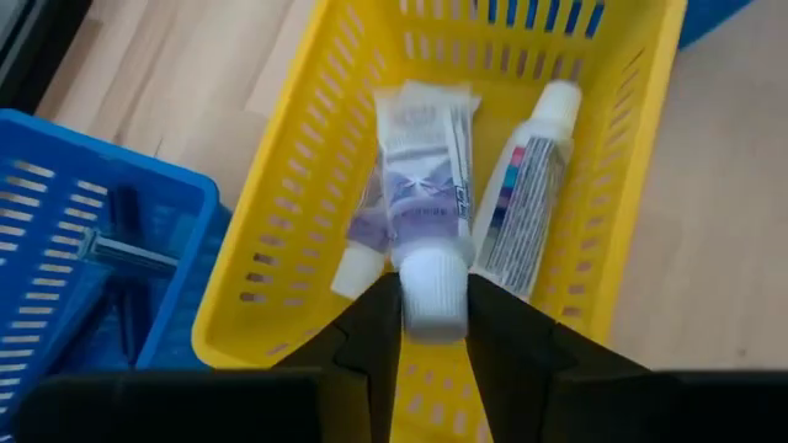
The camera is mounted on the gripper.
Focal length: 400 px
What is the current distance between the fingertips and the yellow bin located at column 283, row 220?
Answer: 6.3 cm
